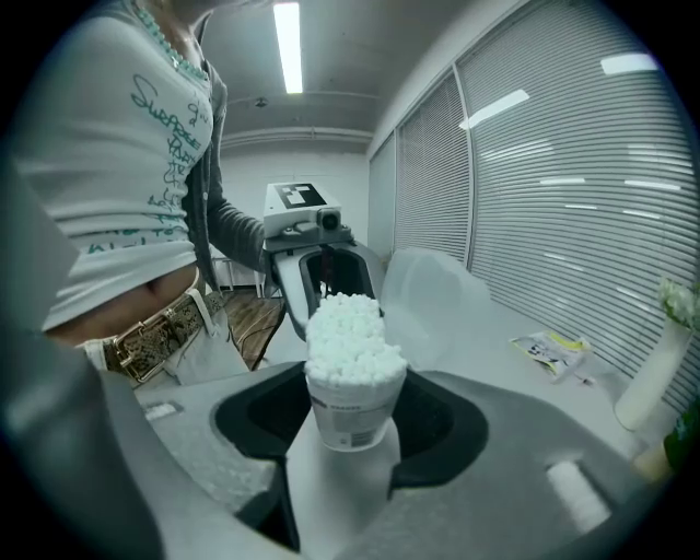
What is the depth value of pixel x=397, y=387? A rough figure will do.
66 millimetres
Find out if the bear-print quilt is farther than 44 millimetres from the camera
I don't see a bear-print quilt.
